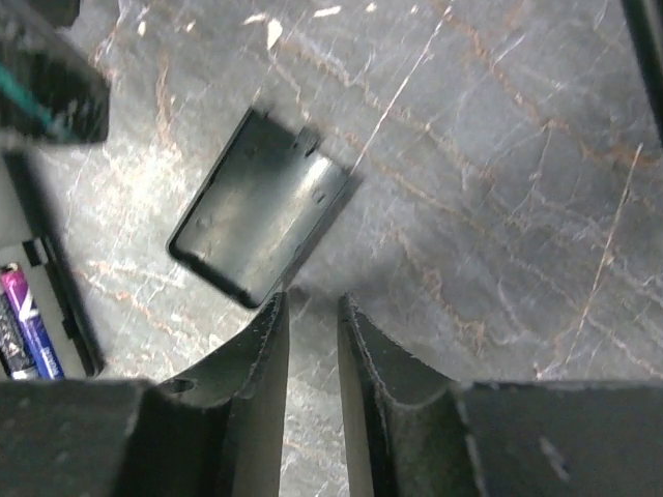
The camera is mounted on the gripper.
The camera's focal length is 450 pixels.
[INFO] range to the point at (159, 456) (cm): 3.5
[INFO] range the point at (180, 368) to the point at (457, 321) (cm): 10.1
[INFO] distance the point at (416, 395) to the point at (142, 260) (cm): 11.9
[INFO] the point at (221, 232) range from camera (cm): 15.2
